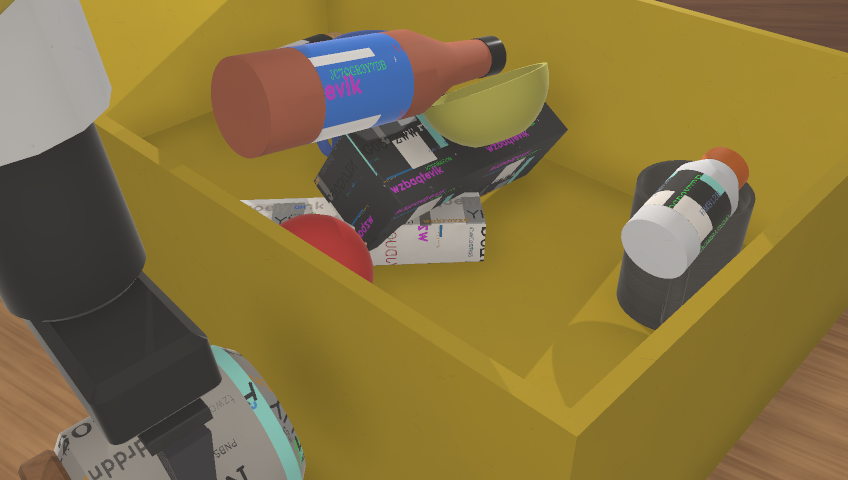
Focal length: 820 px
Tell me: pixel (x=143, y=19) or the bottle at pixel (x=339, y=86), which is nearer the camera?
the bottle at pixel (x=339, y=86)

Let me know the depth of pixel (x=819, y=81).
about 558 mm

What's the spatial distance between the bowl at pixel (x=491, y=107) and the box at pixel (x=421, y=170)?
about 71 mm

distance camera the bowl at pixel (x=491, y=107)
about 553 mm

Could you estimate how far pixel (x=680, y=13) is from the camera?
about 608 mm

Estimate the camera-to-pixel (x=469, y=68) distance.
about 593 mm

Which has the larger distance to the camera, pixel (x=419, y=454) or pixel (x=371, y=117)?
pixel (x=371, y=117)

